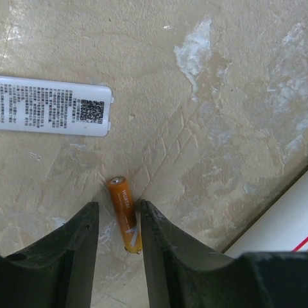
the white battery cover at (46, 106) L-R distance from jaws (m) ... 0.032 left
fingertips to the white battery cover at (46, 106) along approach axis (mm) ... 21
